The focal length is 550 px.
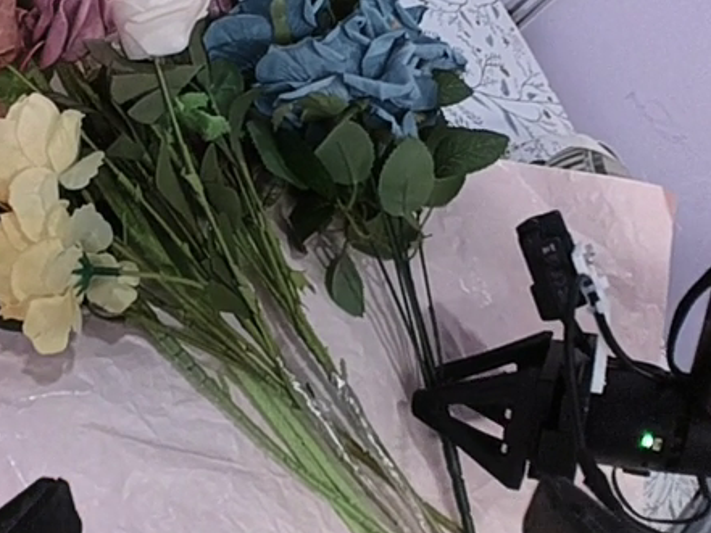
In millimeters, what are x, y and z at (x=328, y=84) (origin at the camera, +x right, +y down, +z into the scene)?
(-13, -95, 275)

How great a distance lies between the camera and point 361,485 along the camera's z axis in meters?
0.285

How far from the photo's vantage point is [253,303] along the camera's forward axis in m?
0.250

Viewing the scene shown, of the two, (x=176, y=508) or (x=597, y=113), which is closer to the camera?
(x=176, y=508)

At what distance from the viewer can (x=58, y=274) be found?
0.182 meters

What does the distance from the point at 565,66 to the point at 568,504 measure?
2.496 ft

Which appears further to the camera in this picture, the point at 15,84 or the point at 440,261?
the point at 440,261

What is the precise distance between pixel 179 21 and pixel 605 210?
1.216 ft

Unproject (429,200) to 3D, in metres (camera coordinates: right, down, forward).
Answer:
(0.046, -0.040, 0.334)

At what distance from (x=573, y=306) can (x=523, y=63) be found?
48.9 cm

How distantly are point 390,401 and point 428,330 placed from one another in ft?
0.203

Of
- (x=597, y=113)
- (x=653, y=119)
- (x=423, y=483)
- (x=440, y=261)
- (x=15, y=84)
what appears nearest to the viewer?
(x=15, y=84)

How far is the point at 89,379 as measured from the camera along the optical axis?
228mm

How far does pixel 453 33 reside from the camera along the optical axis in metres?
0.574

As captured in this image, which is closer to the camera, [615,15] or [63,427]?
[63,427]

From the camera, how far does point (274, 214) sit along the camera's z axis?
12.78 inches

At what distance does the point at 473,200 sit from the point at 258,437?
11.03 inches

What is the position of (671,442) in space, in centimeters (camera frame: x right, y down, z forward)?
(16.3, 9.0, 24.2)

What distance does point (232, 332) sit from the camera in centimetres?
25.6

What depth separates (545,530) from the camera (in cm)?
9.1

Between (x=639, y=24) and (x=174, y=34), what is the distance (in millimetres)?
652

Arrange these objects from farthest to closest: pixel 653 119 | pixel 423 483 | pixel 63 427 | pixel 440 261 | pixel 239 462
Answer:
1. pixel 653 119
2. pixel 440 261
3. pixel 423 483
4. pixel 239 462
5. pixel 63 427

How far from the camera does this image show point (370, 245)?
35.7 centimetres
